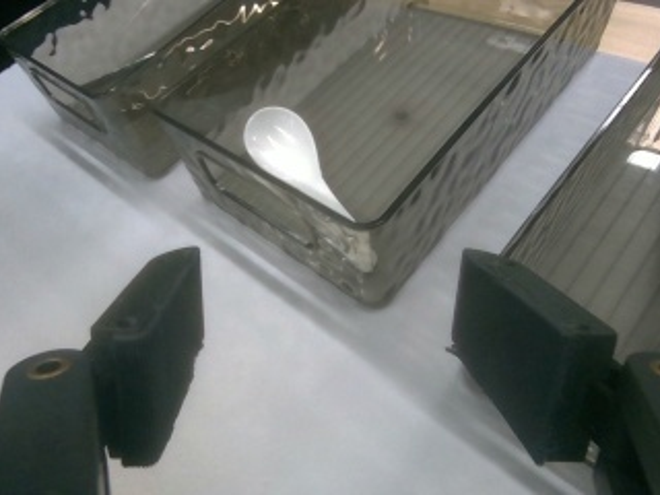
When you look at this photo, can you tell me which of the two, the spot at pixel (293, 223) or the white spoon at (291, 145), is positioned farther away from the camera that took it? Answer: Seen from the camera, of the spot at pixel (293, 223) and the white spoon at (291, 145) the further one is the white spoon at (291, 145).
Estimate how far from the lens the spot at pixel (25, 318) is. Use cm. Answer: The estimated depth of the spot at pixel (25, 318) from the camera is 26.3 cm.
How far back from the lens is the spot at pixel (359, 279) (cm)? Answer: The camera sees the spot at pixel (359, 279) at a depth of 21.5 cm.
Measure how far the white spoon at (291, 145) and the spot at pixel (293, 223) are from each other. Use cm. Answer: The distance separating the white spoon at (291, 145) and the spot at pixel (293, 223) is roughly 8.8 cm.
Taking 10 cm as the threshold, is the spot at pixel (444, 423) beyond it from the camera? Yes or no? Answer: Yes.
